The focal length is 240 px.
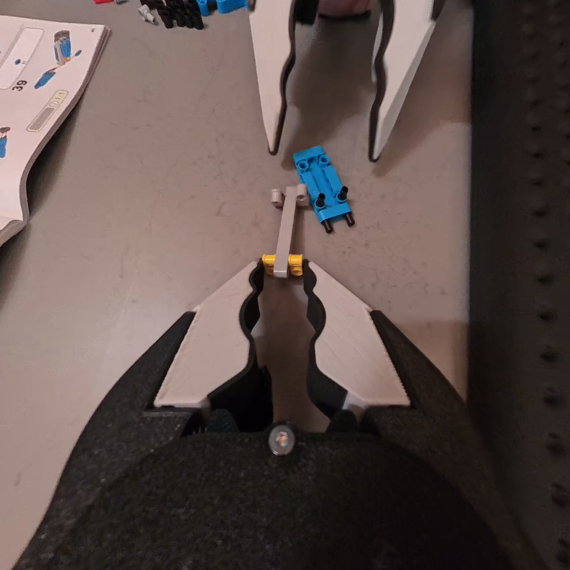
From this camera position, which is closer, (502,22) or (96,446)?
(96,446)

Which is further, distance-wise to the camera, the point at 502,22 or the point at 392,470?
the point at 502,22

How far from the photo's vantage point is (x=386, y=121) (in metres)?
0.143

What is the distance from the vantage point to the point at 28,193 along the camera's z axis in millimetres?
168

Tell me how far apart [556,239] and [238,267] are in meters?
0.196

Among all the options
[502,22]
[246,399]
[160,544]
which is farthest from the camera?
[502,22]

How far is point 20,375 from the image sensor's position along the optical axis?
0.455 feet

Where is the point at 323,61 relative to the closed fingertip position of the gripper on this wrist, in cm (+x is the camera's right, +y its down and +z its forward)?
(3.3, -17.6, 5.1)

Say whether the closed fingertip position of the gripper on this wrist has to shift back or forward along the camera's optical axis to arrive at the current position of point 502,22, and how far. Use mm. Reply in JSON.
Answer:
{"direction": "forward", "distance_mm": 40}

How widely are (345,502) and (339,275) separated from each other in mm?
126

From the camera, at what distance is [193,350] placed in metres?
0.077

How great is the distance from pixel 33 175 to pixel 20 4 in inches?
7.27

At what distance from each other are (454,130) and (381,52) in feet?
0.331

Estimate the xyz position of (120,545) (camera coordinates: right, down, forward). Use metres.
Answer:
(-0.026, 0.042, 0.038)

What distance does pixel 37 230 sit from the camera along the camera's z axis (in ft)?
0.528

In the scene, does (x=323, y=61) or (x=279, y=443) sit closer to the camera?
(x=279, y=443)

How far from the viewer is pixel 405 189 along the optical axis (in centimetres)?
17.5

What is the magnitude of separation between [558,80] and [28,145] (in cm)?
37.8

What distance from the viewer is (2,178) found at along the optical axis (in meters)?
0.155

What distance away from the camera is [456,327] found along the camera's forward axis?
151mm

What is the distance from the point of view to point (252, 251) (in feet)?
0.528

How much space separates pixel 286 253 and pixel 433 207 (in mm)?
116

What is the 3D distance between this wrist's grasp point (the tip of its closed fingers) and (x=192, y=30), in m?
0.230

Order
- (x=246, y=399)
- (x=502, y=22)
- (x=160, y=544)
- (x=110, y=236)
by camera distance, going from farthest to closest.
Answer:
(x=502, y=22) > (x=110, y=236) > (x=246, y=399) > (x=160, y=544)

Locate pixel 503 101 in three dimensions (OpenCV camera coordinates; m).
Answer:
(0.158, -0.133, 0.173)

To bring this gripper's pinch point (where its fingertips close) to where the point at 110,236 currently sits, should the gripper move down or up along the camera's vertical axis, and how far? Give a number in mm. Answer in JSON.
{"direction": "up", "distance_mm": 18}

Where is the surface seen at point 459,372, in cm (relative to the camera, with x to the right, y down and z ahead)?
(10.5, 5.3, 14.4)
